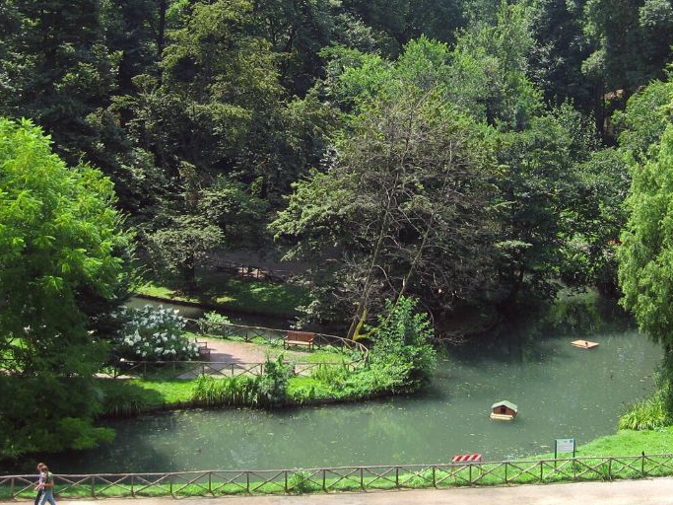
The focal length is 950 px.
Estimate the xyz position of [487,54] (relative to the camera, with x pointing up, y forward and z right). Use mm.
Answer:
(15621, 75634, 11931)

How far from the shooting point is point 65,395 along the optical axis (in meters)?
31.8

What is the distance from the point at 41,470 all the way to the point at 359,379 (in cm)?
1769

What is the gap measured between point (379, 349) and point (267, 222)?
16.1 meters

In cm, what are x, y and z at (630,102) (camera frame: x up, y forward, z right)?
(1084, 6885, 2119)

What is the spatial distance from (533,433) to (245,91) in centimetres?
2844

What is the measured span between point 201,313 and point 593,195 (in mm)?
24365

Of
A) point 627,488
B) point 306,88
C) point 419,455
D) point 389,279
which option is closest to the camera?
point 627,488

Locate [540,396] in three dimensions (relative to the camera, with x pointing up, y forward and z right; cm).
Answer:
(-624, 4133, 888)

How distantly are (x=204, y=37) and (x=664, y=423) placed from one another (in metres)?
34.2

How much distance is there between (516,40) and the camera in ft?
251

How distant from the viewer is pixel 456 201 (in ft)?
156

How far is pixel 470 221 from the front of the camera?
162ft

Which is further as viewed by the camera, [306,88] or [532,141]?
[306,88]

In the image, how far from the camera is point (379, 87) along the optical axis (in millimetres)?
60423

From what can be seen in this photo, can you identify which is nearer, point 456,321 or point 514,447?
point 514,447

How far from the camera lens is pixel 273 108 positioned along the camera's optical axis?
5656 centimetres

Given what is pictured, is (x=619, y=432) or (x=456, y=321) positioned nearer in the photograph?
(x=619, y=432)

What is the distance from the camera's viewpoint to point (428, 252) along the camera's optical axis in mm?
49629

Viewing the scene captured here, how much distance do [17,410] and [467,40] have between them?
181 feet

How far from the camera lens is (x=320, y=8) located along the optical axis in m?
72.2

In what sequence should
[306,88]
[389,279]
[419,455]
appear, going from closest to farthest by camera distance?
[419,455]
[389,279]
[306,88]

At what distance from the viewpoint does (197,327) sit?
48.6 m
